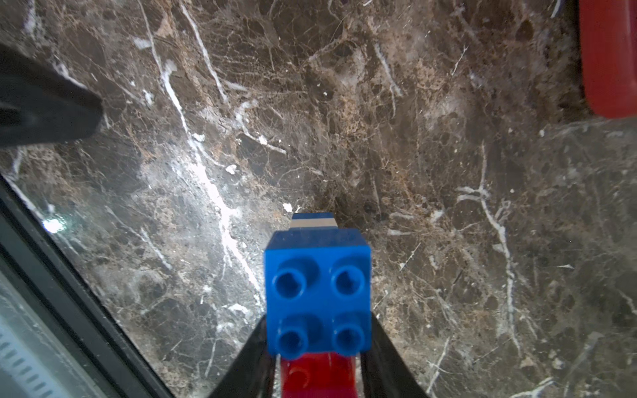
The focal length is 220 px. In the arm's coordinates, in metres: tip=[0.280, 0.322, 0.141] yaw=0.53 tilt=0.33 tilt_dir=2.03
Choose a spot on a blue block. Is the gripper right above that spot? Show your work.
Blue block: at (317, 296)
Spot straight below the gripper: (318, 325)
Gap right in the image ~ -0.001 m
Gap up in the image ~ 0.027 m
Image right, in the arm's axes = (cos(yaw), sin(yaw)) = (cos(0.53), sin(0.53)) = (0.863, 0.506)
Image up, in the arm's axes = (-sin(yaw), cos(yaw)) = (-0.506, 0.863)
Move = gap right * image right + gap up * image up = -0.001 * (0.863, 0.506) + 0.027 * (-0.506, 0.863) = (-0.015, 0.023) m
New position = tip + move = (0.280, 0.322) + (-0.015, 0.023) = (0.265, 0.345) m
Length of the move = sqrt((-0.015)**2 + 0.023**2) = 0.027 m
Lined up (within 0.02 m)? 0.027 >= 0.02, so no
